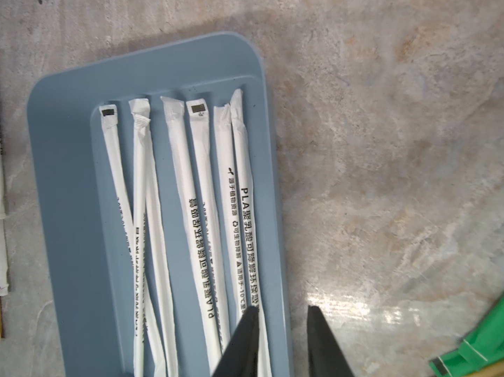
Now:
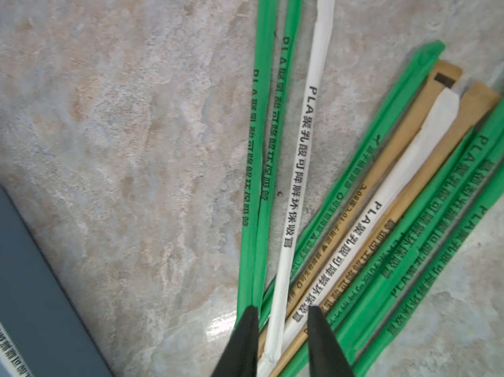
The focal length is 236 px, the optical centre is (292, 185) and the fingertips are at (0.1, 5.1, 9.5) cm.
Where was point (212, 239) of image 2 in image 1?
[489, 244]
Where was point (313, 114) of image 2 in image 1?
out of view
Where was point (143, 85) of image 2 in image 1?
[502, 56]
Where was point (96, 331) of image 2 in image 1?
[294, 271]
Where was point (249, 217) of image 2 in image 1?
out of view
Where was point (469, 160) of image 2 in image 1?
out of view
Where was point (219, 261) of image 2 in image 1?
[483, 269]
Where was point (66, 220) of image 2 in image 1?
[324, 152]
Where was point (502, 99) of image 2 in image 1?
out of view
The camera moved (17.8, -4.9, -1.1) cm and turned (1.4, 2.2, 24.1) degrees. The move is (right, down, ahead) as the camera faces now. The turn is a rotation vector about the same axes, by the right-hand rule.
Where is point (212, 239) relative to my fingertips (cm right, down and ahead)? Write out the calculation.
In image 1: (489, 244)
Lens distortion: small
With the camera's turn undone = (489, 244) rotated by (-1.4, -2.2, -24.1) degrees = (482, 167)
Parallax in x = 482 - 212 = 270 px
Pixels from centre = 482 - 292 = 190 px
Depth = (focal length * move right - pixels from centre * move ahead) / parallax = (236 * 17.8 - 190 * (-1.1)) / 270 = (4200.8 - (-209)) / 270 = 4409.8 / 270 = 16.3 cm
Right of the camera ≈ -5.5 cm
Down from the camera ≈ 3.5 cm
From the fingertips = (right, down, depth) - fingertips = (-5.5, 3.5, 16.3) - (0.1, 5.1, 9.5) = (-5.6, -1.6, 6.8) cm
Between the fingers? no
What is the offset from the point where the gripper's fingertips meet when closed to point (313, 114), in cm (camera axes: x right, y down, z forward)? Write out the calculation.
In image 1: out of view, so can't triangulate
Depth ≈ 14.1 cm
Right of the camera ≈ 1.3 cm
Down from the camera ≈ -4.0 cm
From the fingertips = (right, down, depth) - fingertips = (1.3, -4.0, 14.1) - (0.1, 5.1, 9.5) = (1.2, -9.1, 4.6) cm
Between the fingers? no
